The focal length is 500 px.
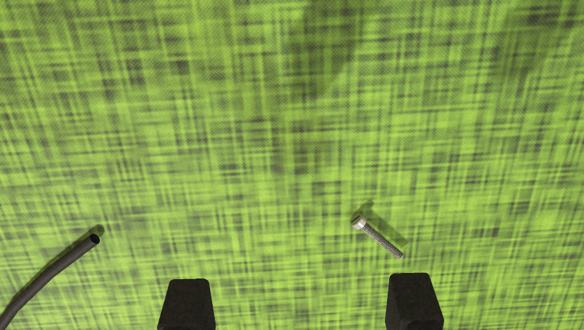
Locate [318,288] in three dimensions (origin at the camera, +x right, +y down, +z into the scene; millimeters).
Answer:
(10, 48, 194)

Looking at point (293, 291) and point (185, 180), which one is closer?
point (185, 180)

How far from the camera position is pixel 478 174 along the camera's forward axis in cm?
16.9

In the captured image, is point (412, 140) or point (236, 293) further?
point (236, 293)

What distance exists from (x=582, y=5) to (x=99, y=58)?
138 millimetres

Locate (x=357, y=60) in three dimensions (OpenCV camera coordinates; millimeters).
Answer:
(19, -31, 146)

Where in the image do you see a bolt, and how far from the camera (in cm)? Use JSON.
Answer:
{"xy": [362, 224], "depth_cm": 17.1}

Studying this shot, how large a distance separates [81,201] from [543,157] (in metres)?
0.16

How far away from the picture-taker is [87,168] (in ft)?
0.53

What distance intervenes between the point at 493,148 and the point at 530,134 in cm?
1.2

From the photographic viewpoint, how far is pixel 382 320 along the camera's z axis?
0.20 metres

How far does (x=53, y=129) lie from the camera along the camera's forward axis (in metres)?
0.15

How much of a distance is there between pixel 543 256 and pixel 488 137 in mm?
62

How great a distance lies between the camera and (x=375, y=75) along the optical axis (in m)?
0.15

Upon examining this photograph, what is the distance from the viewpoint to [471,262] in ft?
0.62

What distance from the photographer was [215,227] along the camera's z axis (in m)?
0.18

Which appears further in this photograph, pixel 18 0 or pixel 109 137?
pixel 109 137

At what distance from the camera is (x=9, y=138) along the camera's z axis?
154 millimetres
